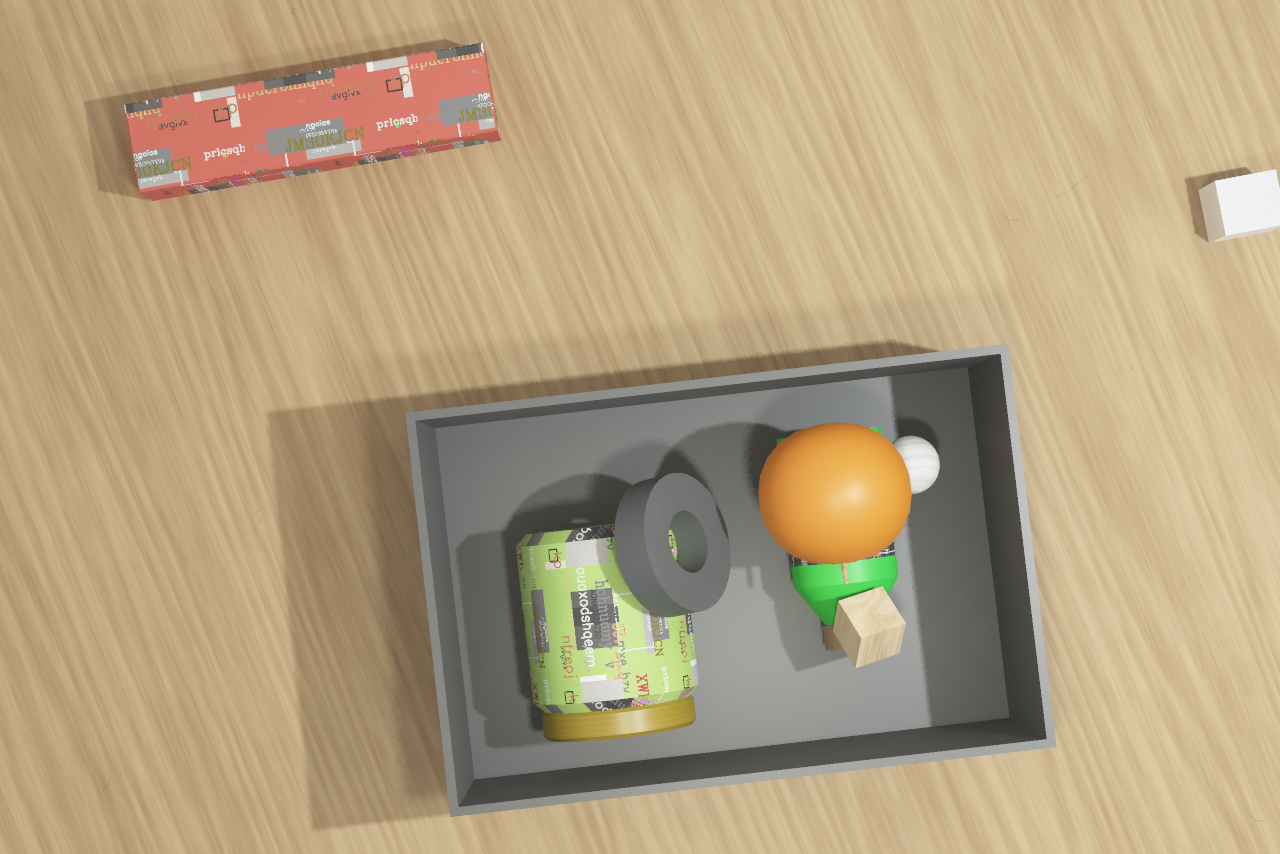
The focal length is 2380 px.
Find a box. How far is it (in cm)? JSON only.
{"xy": [312, 122], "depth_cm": 126.3}
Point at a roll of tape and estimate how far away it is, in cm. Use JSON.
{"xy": [654, 552], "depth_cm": 117.9}
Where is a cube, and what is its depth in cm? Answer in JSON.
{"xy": [869, 627], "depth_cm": 121.2}
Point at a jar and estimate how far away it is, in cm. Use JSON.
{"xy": [600, 642], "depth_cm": 120.1}
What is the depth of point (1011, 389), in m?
1.18
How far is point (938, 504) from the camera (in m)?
1.29
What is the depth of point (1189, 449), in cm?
129.5
